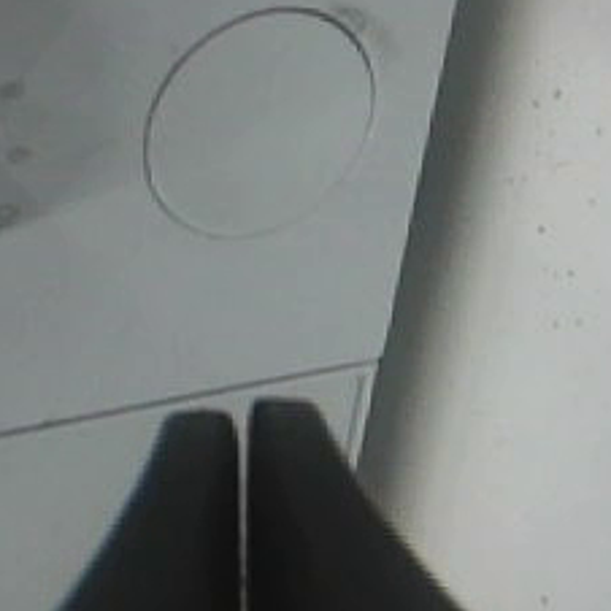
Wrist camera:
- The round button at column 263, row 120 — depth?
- About 18.0 centimeters from the camera.
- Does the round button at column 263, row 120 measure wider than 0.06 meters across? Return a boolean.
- false
